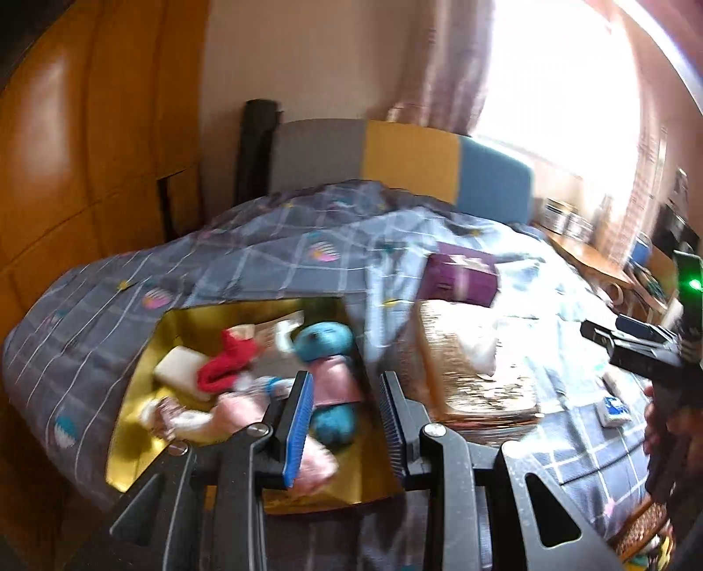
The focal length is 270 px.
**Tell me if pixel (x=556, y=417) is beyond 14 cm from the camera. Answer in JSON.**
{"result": true}

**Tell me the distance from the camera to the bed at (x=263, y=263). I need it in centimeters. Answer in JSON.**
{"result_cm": 53.1}

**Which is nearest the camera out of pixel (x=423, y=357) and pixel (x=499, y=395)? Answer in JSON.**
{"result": "pixel (x=499, y=395)"}

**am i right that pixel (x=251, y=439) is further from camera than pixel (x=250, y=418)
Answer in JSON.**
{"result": false}

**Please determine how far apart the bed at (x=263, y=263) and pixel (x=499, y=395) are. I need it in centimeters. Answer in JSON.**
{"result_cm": 48.0}

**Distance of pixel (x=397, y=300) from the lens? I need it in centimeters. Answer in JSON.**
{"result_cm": 48.3}

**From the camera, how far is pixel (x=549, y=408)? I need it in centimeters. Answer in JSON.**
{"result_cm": 29.7}

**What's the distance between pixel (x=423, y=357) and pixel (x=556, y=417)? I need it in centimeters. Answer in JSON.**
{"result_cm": 26.8}

